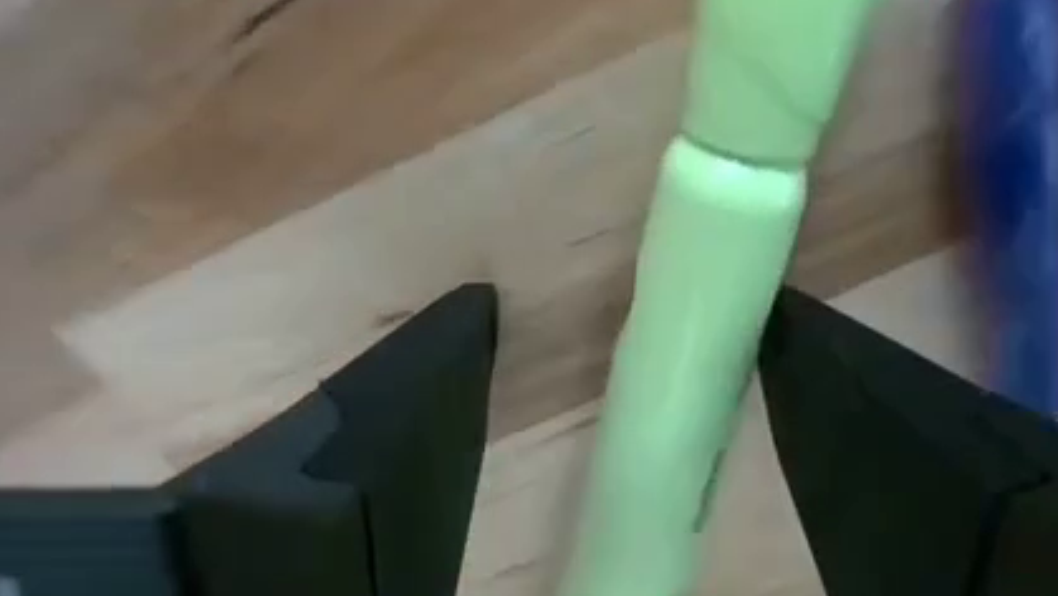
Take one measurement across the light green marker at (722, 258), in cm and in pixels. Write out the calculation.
Actual size: about 1.7 cm
Endpoints: (641, 240), (784, 272)
Size in the image = sqrt((784 - 641)^2 + (272 - 240)^2) = 147 px
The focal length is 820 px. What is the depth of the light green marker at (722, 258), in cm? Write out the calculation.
Depth = focal length * actual size / size in the image = 820 * 1.7 / 147 = 9.5 cm
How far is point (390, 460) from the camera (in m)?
0.062
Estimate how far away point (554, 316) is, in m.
0.111
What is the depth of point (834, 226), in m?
0.108
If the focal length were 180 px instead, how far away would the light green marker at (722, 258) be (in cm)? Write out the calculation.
Depth = focal length * actual size / size in the image = 180 * 1.7 / 147 = 2.1 cm
